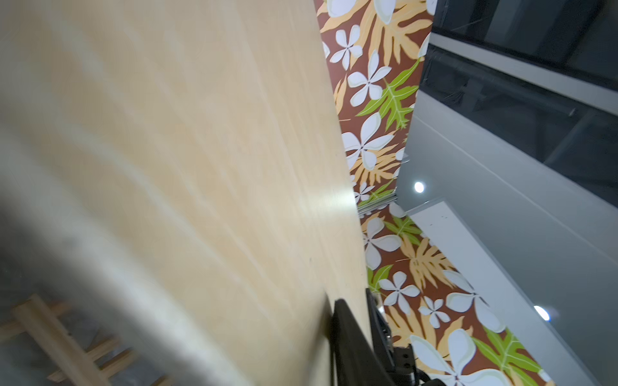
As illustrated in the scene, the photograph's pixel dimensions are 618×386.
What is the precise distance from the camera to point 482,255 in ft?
3.342

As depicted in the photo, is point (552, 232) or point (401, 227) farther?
point (552, 232)

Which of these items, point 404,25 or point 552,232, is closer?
point 404,25

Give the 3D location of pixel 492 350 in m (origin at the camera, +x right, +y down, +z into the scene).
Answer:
(0.588, 0.475, 0.685)

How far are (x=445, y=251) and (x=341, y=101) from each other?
0.851m

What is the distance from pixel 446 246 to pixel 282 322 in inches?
47.66

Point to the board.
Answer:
[167, 167]

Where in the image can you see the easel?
[56, 337]

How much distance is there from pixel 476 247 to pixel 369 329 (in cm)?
107.6

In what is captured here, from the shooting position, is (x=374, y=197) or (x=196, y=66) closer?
(x=196, y=66)

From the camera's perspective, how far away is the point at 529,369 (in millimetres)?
646

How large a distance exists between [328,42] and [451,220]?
1.037 m

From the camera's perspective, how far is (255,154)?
6.2 centimetres

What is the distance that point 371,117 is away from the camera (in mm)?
758

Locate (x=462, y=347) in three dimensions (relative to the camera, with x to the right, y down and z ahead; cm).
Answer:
(50.5, 47.9, 70.2)

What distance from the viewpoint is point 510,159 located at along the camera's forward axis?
1583 mm

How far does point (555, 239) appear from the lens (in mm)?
1427

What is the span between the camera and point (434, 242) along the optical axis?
106.2cm

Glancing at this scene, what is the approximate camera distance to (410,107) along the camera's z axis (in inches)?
31.06
